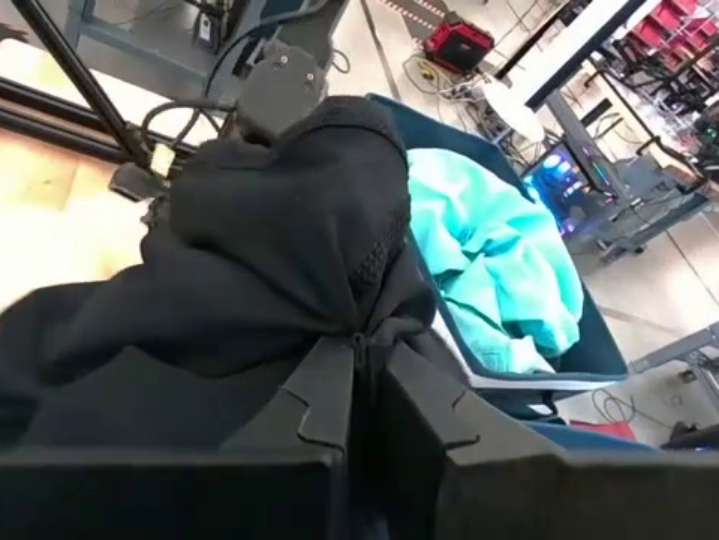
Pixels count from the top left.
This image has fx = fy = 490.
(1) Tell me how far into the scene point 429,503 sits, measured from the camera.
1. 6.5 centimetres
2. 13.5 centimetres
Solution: 1.
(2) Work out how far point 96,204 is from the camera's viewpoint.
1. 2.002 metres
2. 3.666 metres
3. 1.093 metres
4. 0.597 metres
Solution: 4.
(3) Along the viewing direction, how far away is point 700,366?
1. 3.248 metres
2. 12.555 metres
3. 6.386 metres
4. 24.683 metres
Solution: 1.
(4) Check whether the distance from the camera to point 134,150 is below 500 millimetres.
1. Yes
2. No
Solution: 2.
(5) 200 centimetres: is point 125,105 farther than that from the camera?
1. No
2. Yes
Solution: 1.
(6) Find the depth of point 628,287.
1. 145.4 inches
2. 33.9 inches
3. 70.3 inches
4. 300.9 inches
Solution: 1.
